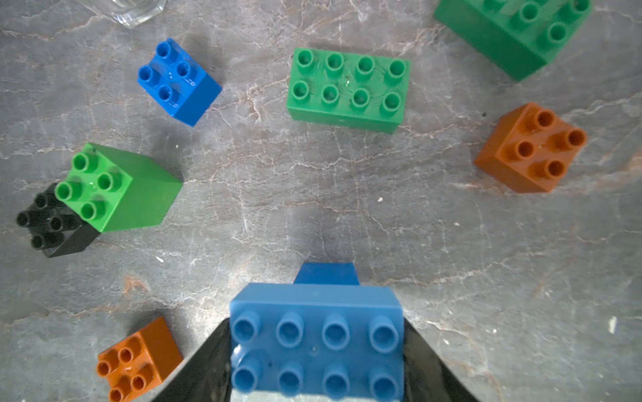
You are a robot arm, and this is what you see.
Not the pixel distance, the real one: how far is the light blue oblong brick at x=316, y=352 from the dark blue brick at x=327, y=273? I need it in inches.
1.8in.
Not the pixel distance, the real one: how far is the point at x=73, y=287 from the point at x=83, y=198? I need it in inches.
3.5in.
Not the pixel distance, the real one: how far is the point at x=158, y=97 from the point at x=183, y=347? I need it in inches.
5.8in.
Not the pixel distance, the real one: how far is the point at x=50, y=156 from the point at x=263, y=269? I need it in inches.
6.7in.
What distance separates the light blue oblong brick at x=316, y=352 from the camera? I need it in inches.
3.2in.
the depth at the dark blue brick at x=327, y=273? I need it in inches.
4.9in.
